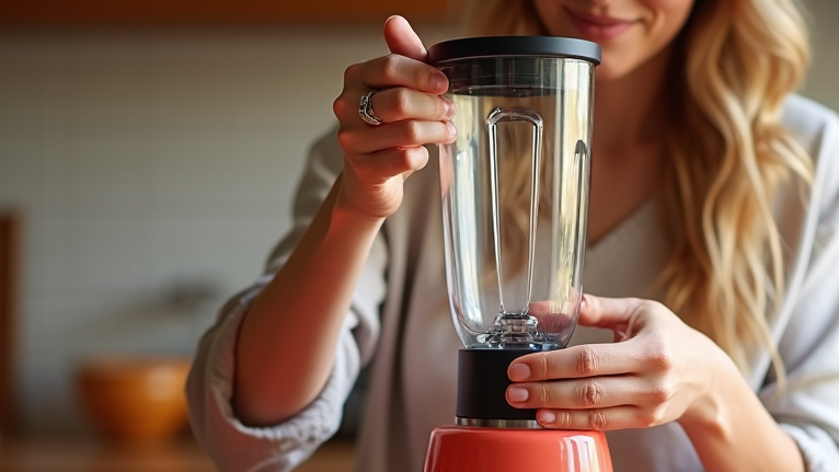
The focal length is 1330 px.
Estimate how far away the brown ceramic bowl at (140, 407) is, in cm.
269.5
